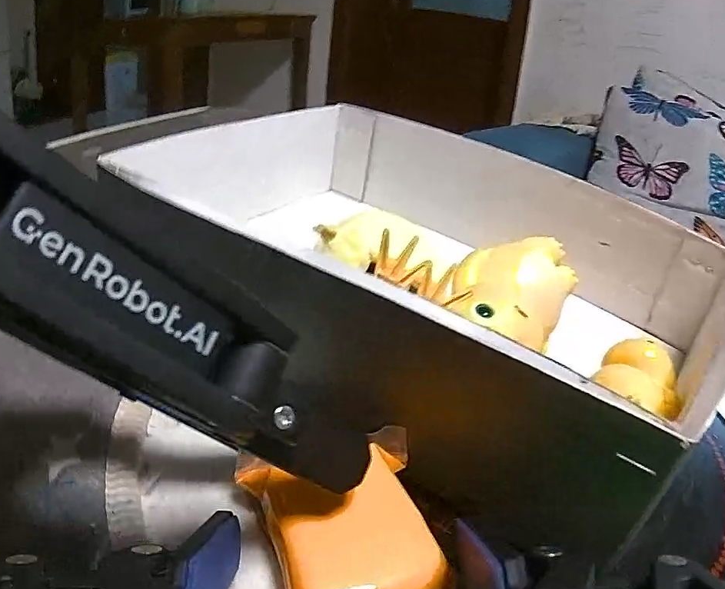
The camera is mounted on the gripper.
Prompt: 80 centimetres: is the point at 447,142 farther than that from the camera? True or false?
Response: False

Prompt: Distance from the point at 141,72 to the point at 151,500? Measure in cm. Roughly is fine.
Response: Close to 423 centimetres.

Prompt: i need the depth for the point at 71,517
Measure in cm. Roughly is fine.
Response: It's 16 centimetres away.

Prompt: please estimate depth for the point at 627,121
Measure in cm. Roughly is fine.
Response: Roughly 146 centimetres.

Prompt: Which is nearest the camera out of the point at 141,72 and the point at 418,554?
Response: The point at 418,554 is the nearer one.

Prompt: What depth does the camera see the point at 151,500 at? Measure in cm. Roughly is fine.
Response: I'd say 18 centimetres.

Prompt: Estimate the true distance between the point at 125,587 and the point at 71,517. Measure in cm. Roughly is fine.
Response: I get 11 centimetres.

